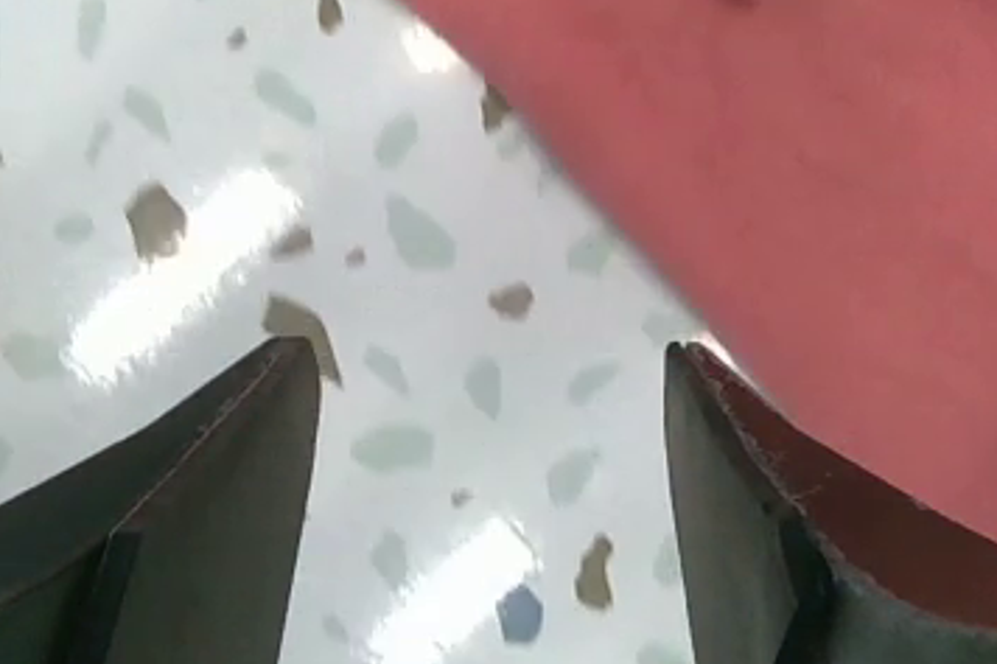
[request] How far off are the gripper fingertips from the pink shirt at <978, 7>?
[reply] Measured at the fingertips, my distance to the pink shirt at <978, 7> is 19 centimeters.
